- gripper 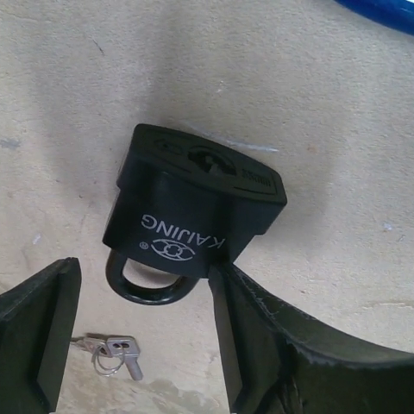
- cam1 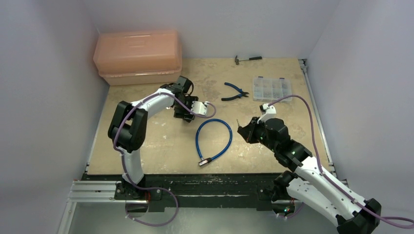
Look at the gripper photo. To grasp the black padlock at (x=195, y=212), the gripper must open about 5.0 cm.
